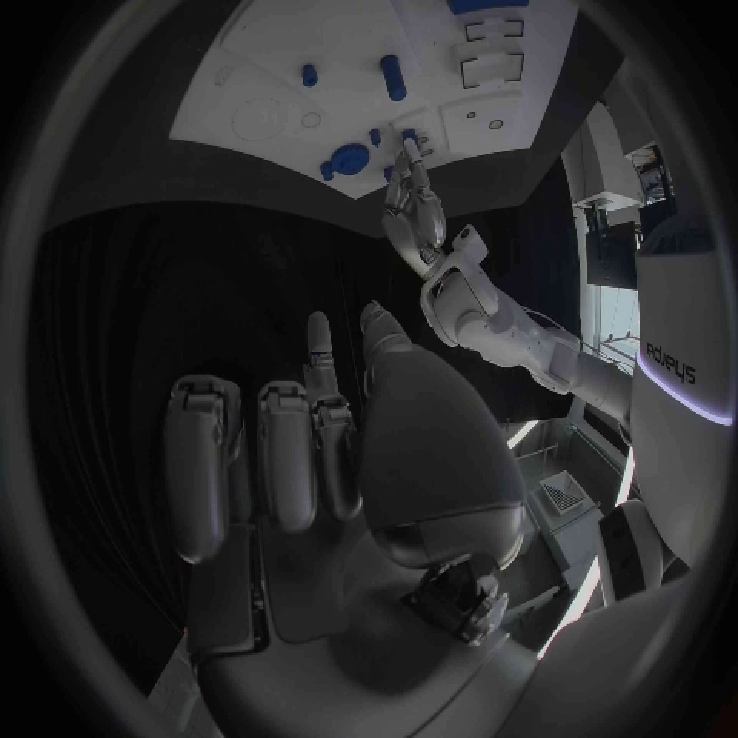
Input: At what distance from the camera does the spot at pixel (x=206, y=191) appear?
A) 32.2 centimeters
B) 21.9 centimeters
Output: B
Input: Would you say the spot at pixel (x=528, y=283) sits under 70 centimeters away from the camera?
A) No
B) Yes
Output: A
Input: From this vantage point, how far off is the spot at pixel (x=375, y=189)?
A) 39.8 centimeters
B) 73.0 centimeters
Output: A
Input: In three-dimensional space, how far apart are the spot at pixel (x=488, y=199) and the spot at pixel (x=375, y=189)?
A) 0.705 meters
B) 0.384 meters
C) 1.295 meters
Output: B
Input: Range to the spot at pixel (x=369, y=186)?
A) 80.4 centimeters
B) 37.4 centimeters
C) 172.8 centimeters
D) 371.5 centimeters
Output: B
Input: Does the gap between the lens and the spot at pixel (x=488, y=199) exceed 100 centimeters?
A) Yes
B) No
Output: B
